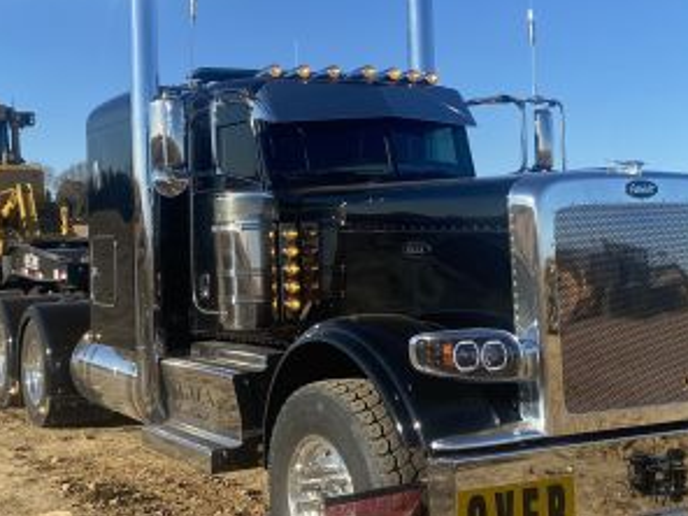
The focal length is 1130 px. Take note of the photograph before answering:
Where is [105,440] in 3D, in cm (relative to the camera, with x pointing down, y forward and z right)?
(138, 842, -180)

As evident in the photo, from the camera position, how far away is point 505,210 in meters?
4.61

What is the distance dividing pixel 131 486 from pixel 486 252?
3200 millimetres

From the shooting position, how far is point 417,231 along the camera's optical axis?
17.0 feet

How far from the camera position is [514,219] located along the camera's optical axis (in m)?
4.52

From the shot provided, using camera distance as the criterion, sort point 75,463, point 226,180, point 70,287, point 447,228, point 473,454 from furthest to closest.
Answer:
point 70,287 > point 75,463 > point 226,180 > point 447,228 > point 473,454

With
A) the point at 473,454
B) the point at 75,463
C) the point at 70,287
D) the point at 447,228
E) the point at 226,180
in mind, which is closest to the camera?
the point at 473,454

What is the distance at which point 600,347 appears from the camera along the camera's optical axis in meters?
4.47

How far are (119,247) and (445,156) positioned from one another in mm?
2185

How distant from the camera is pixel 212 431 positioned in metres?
6.08

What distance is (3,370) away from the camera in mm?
9568

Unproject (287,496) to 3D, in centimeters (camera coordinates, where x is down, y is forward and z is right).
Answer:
(105, 500, -25)

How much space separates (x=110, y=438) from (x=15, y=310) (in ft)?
5.91

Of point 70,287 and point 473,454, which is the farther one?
point 70,287

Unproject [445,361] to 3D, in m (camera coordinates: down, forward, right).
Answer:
(0.39, 4.33, 0.38)

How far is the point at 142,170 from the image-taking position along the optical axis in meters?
6.66

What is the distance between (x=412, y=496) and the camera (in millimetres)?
4197

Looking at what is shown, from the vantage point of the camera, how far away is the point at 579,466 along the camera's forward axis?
4.29 metres

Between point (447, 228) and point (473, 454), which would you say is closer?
point (473, 454)

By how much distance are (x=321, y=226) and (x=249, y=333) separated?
78 cm

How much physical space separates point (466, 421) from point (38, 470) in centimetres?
398

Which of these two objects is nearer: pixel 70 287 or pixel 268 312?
pixel 268 312

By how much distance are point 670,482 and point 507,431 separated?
2.23 ft
